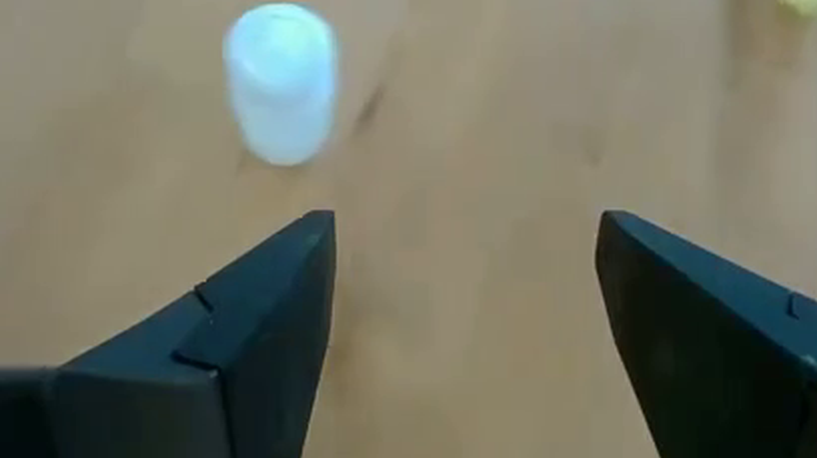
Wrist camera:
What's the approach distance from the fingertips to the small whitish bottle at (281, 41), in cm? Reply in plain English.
For the fingertips to be even with the small whitish bottle at (281, 41), the arm must advance 8.7 cm.
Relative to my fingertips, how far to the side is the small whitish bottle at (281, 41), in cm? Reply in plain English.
The left/right displacement of the small whitish bottle at (281, 41) relative to the tool tip is 4.6 cm to the left.
